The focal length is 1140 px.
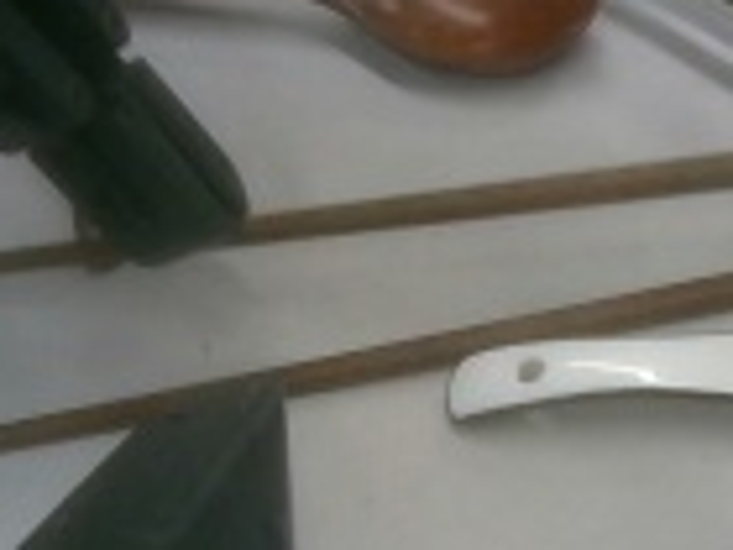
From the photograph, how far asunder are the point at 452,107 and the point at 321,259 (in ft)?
0.185

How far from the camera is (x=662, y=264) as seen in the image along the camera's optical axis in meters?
0.257

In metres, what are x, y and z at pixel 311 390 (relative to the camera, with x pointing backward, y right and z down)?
(-0.258, -0.011, 0.026)

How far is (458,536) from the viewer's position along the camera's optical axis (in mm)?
228

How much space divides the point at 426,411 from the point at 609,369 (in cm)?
4.1

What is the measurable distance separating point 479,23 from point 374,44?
3.9cm

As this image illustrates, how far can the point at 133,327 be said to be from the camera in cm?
28.1

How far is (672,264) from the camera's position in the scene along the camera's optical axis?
0.256 meters

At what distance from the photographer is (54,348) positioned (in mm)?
283

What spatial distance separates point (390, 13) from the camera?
0.309 metres

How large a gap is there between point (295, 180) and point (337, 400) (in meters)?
0.069

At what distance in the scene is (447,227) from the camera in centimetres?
27.8

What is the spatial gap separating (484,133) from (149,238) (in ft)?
0.304

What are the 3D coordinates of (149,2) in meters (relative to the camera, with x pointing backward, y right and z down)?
(-0.356, -0.061, -0.079)

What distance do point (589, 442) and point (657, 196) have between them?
0.227 feet

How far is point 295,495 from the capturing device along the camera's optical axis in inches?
9.55

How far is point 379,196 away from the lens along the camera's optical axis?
0.949ft

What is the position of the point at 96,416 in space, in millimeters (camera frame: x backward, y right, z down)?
(-263, -58, 32)
